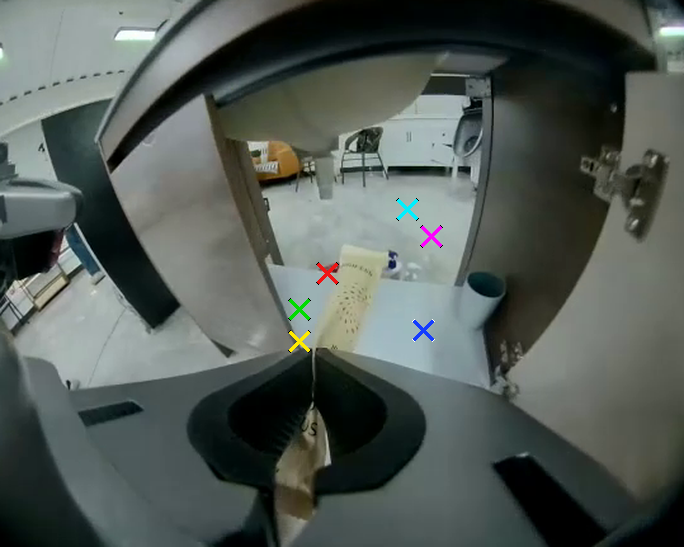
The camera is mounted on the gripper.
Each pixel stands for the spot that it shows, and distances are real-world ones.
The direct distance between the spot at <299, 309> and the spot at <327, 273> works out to 0.152 m.
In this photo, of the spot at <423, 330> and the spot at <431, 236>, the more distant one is the spot at <431, 236>.
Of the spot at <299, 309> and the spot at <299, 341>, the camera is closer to the spot at <299, 341>.
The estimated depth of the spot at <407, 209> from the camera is 1.525 m.
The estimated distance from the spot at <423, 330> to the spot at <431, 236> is 0.928 m.
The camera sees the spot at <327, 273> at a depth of 0.606 m.
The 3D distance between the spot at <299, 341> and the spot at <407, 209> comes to 1.441 m.
